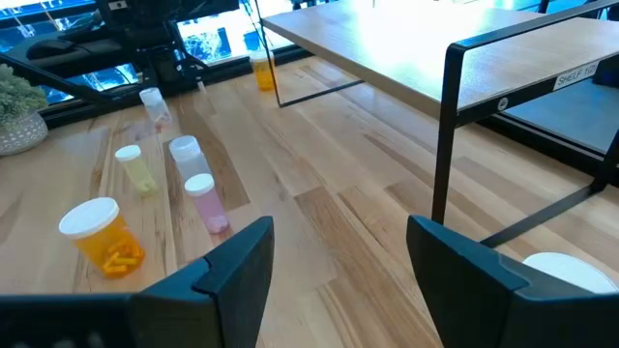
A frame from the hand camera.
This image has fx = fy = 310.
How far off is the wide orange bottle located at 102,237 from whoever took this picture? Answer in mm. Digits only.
264

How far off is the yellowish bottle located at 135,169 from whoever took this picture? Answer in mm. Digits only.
373

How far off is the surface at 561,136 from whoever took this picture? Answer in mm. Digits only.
354

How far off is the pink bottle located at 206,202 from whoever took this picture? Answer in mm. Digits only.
298

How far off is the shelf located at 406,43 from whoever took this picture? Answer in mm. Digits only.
271

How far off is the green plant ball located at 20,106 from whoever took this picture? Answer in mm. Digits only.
511

